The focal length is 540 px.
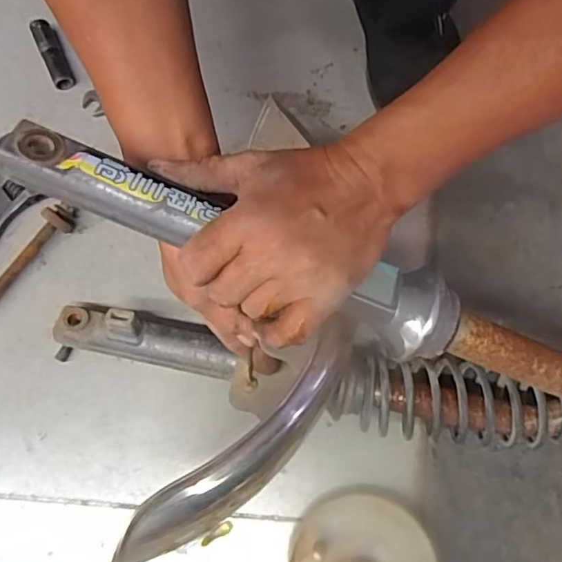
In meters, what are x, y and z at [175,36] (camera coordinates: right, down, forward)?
(-0.071, -0.167, 0.365)

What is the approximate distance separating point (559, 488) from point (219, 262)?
16.45 inches

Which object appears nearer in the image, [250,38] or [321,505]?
[321,505]

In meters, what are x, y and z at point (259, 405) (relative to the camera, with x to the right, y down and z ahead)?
(-0.017, 0.103, 0.456)

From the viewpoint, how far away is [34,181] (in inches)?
12.31

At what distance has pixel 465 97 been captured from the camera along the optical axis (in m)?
0.298

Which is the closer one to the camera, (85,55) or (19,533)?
(85,55)

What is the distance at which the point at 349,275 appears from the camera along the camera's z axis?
1.019 feet

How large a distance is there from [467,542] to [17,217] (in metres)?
0.546

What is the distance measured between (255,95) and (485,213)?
28.0 cm

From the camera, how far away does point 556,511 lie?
0.512 meters

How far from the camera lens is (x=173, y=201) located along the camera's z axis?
1.057 ft

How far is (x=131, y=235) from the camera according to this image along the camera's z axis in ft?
1.841

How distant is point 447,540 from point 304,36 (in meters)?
0.548

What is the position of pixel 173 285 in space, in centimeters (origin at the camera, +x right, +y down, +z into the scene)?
(-7.8, 0.3, 39.5)

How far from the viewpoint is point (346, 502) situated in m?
0.512

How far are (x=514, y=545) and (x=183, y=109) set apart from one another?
1.578ft

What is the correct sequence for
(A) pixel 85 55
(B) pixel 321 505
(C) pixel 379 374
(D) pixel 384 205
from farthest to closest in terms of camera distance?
(B) pixel 321 505 > (C) pixel 379 374 > (A) pixel 85 55 > (D) pixel 384 205

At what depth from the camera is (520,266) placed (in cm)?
55.3

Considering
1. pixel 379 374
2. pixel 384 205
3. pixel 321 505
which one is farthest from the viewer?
pixel 321 505

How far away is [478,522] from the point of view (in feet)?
1.687

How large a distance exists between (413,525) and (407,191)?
0.332 meters
